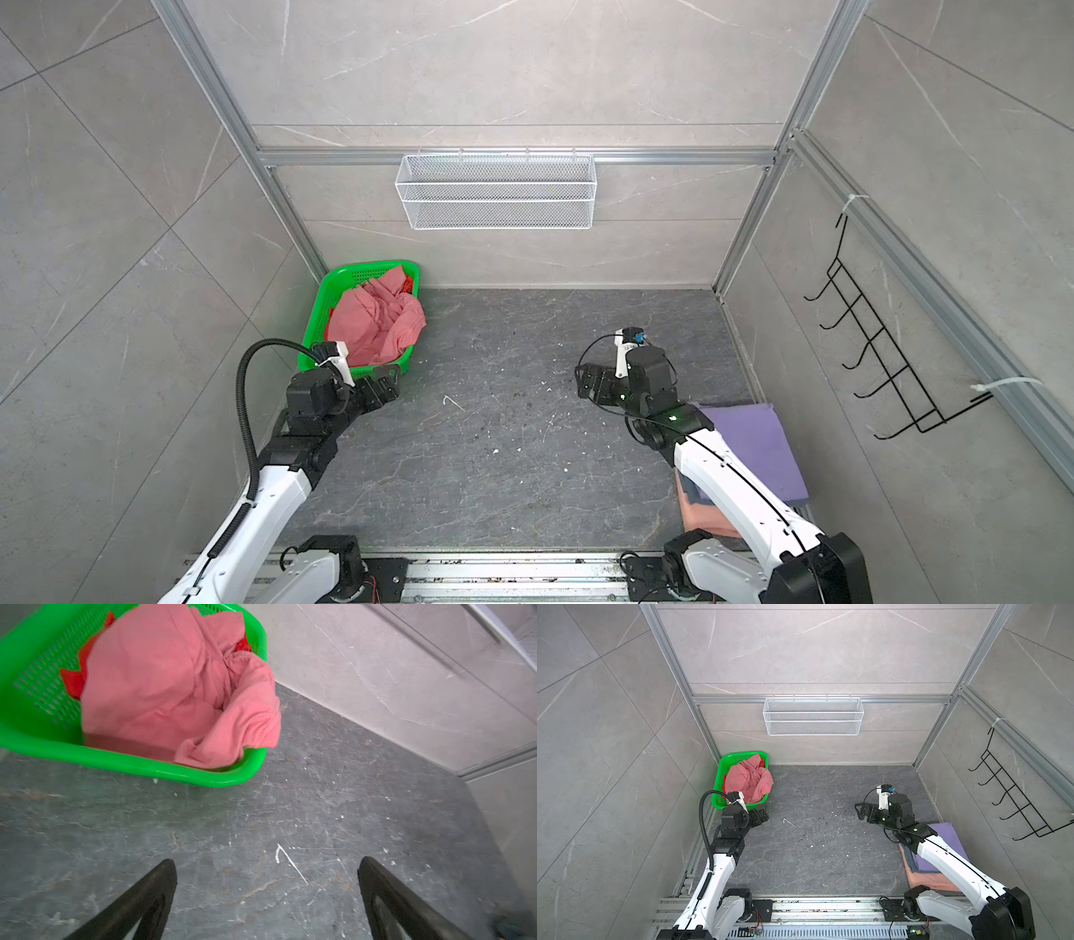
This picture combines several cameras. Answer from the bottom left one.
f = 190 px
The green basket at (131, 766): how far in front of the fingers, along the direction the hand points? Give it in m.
about 0.092 m

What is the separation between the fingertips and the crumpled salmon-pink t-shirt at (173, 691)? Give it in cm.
about 27.6 cm

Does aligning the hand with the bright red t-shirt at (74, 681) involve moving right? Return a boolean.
false

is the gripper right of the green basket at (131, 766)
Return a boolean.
true

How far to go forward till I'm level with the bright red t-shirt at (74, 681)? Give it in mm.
about 177 mm

